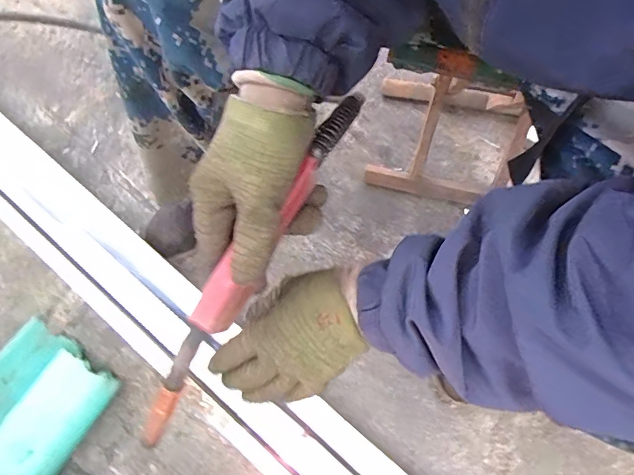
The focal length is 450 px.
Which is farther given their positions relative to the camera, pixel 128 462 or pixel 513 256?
pixel 128 462

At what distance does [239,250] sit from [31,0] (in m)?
0.995

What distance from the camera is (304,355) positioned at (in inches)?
14.62

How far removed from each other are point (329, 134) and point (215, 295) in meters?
0.161

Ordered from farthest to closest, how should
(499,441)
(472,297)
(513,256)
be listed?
(499,441) > (472,297) > (513,256)

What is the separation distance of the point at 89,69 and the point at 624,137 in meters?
0.916

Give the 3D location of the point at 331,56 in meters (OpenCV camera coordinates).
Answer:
(0.010, -0.125, 0.308)

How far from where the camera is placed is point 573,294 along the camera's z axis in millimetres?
233

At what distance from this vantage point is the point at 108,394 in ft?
2.165

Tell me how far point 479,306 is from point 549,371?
0.051 m

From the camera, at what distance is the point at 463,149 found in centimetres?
80.6

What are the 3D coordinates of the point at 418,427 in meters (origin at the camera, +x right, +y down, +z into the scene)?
(0.148, 0.279, 0.652)

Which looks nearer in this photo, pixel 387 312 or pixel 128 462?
pixel 387 312

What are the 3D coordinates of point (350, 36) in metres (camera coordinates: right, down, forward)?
(0.022, -0.131, 0.292)

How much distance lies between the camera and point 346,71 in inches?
13.00

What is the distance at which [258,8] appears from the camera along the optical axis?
27.6cm

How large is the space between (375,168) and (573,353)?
594 mm

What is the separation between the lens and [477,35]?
266 mm

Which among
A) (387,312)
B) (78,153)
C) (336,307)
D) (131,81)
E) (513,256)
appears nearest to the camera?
(513,256)

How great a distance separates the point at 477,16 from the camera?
244mm

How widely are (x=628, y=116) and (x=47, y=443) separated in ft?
2.528

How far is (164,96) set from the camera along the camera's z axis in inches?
18.26

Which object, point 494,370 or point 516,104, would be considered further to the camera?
point 516,104
